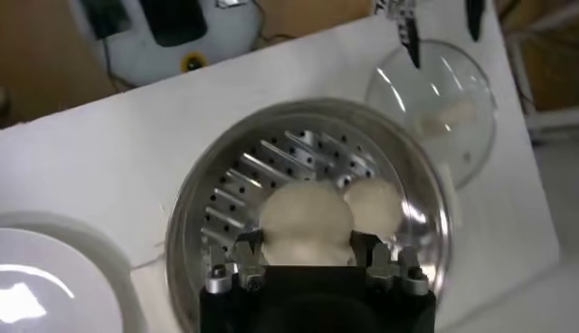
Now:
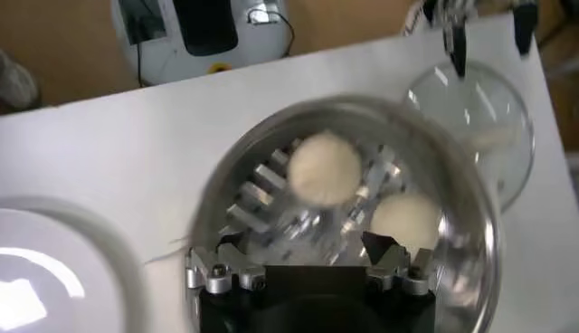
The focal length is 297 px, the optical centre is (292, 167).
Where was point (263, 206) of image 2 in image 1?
[238, 204]
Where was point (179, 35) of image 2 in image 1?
[146, 26]
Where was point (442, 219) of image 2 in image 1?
[404, 200]
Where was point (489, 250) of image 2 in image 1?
[444, 229]
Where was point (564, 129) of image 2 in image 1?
[537, 87]
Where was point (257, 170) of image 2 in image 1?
[228, 173]
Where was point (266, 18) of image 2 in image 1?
[234, 1]
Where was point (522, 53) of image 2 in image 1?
[474, 37]
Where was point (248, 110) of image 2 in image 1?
[220, 108]
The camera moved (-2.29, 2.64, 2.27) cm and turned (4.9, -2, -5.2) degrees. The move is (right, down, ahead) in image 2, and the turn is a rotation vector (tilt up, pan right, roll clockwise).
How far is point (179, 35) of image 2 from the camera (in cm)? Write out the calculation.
In image 1: (146, 26)
Lens distortion: small
Without the rotation = (146, 26) rotated by (-4.9, 2, 5.2) degrees = (175, 46)
Disparity in y = 46 − 35 = 11 px
Pixels from centre = 46 − 167 = -121 px
Depth = (focal length × move down − pixels from centre × move ahead) ÷ disparity = (297 × 2.64 − (-121) × 2.27) ÷ 11 = (784.08 − (-274.67)) ÷ 11 = 1058.75 ÷ 11 = 96.2 cm
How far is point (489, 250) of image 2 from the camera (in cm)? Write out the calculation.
In image 1: (444, 229)
Lens distortion: small
Without the rotation = (444, 229) rotated by (-4.9, 2, 5.2) degrees = (453, 272)
Disparity in x = 453 − 489 = -36 px
Pixels from centre = 453 − 292 = 161 px
Depth = (focal length × move right − pixels from centre × move ahead) ÷ disparity = (297 × (-2.29) − 161 × 2.27) ÷ (-36) = (-680.13 − 365.47) ÷ (-36) = -1045.6 ÷ (-36) = 29.0 cm
